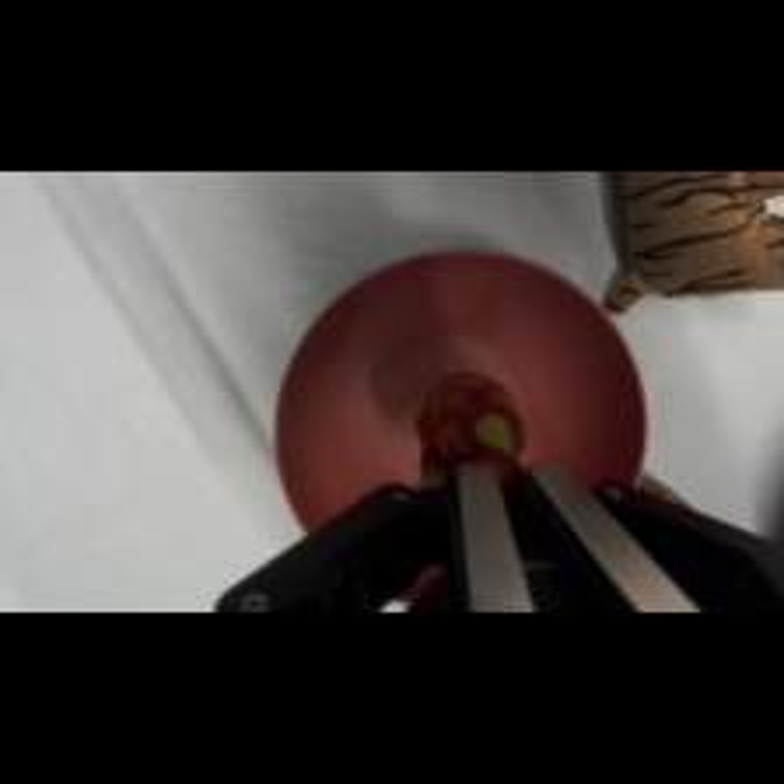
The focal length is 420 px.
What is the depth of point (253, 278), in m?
0.243
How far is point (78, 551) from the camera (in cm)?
27.2
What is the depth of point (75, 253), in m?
0.240
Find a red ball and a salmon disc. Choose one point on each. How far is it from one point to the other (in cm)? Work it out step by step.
Red ball: at (470, 418), depth ≈ 14.2 cm
Salmon disc: at (358, 376), depth ≈ 24.4 cm
Difference in the image plane ≈ 5.0 cm
Depth difference = 24.4 - 14.2 = 10.2 cm
Total distance = √(difference in the image plane² + depth difference²) = √(5.0² + 10.2²) = 11.4 cm
